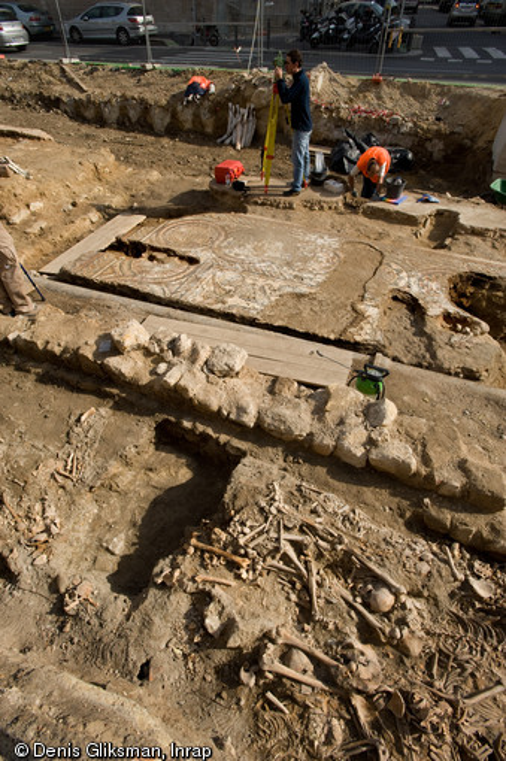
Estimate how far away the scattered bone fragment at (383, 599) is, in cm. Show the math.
Edges: (382, 586), (382, 613)
Actual span ≈ 17.9 cm
Span in the image = 613 - 586 = 27 px
Focal length ≈ 440 px
Depth = focal length * actual span / span in the image = 440 * 17.9 / 27 = 291.7 cm
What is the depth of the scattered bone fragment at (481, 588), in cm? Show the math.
Edges: (466, 578), (493, 595)
Actual span ≈ 21.9 cm
Span in the image = sqrt((493 - 466)^2 + (595 - 578)^2) = 32 px
Depth = focal length * actual span / span in the image = 440 * 21.9 / 32 = 301.1 cm
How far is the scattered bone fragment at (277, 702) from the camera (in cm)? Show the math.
Edges: (265, 692), (288, 715)
Actual span ≈ 18.3 cm
Span in the image = sqrt((288 - 265)^2 + (715 - 692)^2) = 33 px
Depth = focal length * actual span / span in the image = 440 * 18.3 / 33 = 244.0 cm
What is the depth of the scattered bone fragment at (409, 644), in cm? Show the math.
Edges: (399, 640), (421, 651)
Actual span ≈ 15.5 cm
Span in the image = sqrt((421 - 399)^2 + (651 - 640)^2) = 25 px
Depth = focal length * actual span / span in the image = 440 * 15.5 / 25 = 272.8 cm
